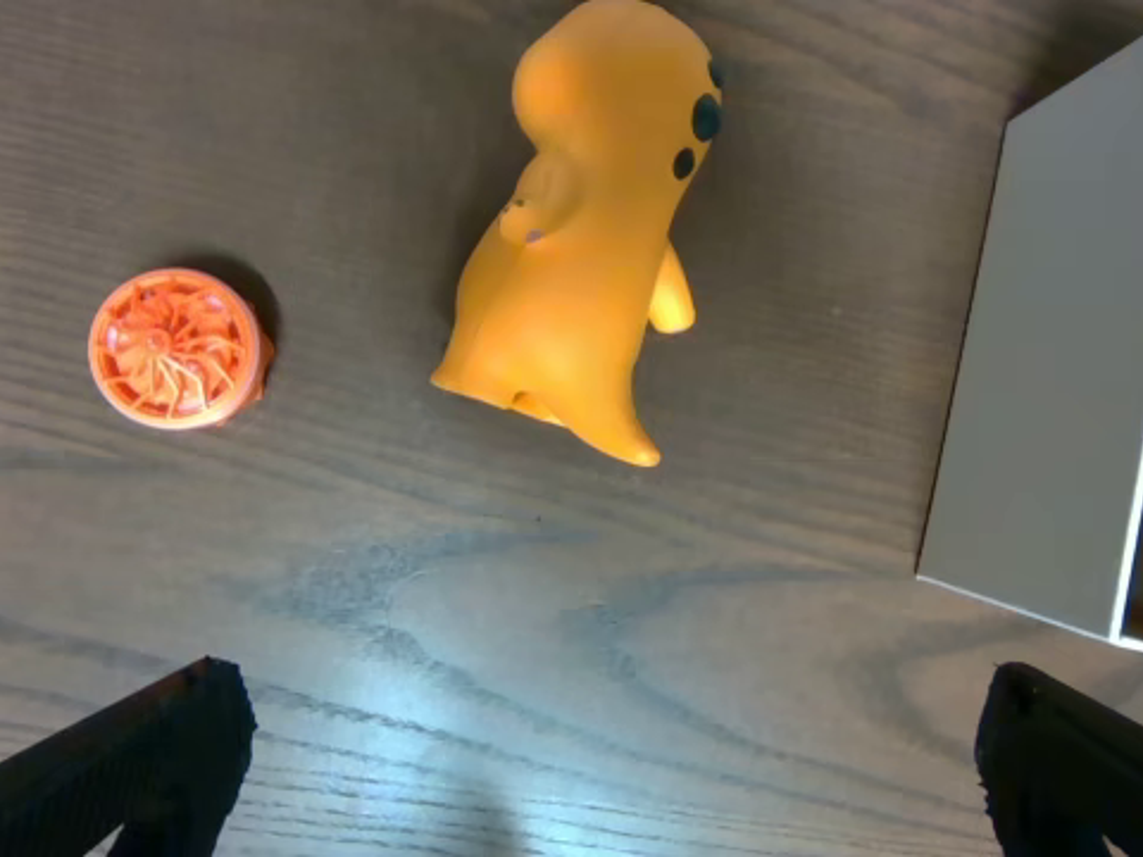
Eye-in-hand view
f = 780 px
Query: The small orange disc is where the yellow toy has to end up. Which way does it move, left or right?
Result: Left
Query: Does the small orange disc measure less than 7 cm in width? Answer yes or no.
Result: Yes
